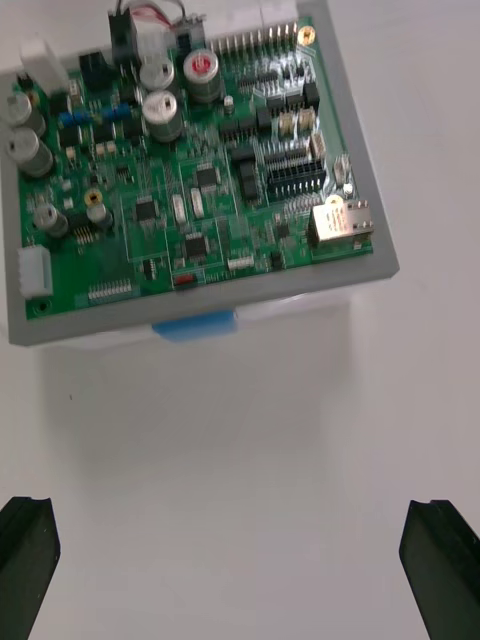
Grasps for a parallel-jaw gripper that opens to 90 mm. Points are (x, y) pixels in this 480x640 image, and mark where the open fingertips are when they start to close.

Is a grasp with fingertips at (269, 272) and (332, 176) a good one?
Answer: No

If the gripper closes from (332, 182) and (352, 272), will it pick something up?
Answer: Yes

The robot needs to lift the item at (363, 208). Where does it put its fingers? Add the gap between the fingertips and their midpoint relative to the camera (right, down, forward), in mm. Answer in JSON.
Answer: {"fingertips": [[330, 187], [346, 267]], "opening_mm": 40, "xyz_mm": [48, -44, 182]}

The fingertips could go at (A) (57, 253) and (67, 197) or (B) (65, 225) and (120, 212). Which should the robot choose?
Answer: A

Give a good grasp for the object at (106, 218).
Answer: [[69, 192], [70, 255]]

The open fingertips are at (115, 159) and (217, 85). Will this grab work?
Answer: No

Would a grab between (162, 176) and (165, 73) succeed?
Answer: No

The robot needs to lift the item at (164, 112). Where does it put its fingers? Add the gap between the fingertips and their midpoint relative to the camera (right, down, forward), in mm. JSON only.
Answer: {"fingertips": [[106, 122], [228, 122]], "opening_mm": 65, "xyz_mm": [-35, -102, 200]}

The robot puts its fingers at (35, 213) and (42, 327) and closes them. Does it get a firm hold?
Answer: No

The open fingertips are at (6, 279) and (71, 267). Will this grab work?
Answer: Yes

